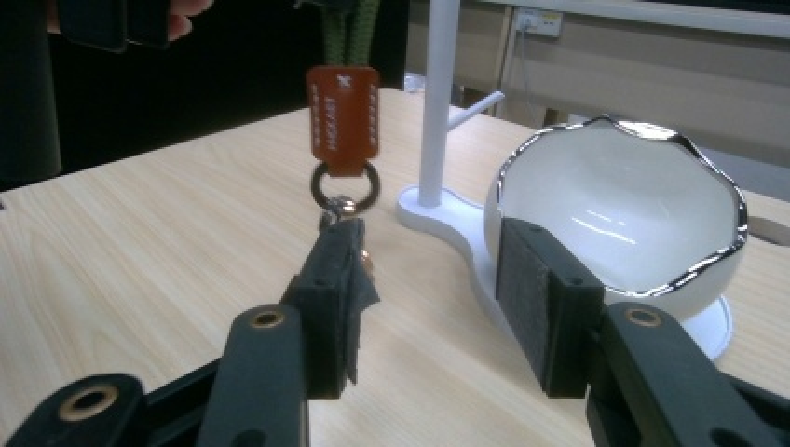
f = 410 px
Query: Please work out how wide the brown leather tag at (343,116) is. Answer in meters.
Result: Around 0.024 m across.
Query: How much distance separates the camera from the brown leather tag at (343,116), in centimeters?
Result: About 13.9 cm.
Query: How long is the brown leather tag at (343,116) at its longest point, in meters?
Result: Around 0.037 m, longest side.
